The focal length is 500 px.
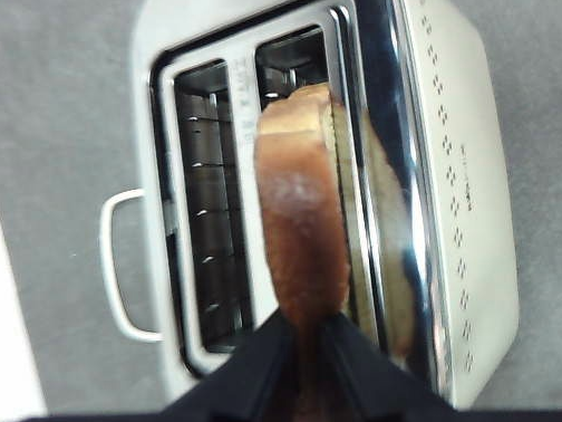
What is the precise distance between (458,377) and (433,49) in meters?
0.141

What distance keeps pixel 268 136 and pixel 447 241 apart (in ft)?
0.401

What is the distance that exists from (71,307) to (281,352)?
60.0 centimetres

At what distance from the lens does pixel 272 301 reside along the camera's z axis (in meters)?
0.230

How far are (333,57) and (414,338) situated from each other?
0.117m

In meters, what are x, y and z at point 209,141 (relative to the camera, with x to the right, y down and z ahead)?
(-0.039, -0.038, 0.279)

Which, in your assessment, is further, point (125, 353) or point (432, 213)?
point (125, 353)

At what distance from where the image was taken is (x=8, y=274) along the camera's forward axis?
721 millimetres

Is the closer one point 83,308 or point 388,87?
point 388,87

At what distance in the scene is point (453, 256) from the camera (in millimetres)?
209

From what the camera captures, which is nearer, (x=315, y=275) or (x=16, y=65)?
(x=315, y=275)

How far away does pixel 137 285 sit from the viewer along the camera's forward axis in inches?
22.26

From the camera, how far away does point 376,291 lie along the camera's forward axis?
7.83 inches

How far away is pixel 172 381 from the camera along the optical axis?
0.269 meters

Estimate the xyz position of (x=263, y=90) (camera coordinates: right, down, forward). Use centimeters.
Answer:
(-0.8, -5.6, 23.8)

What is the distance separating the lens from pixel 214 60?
0.818ft

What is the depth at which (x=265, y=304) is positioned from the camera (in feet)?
0.763
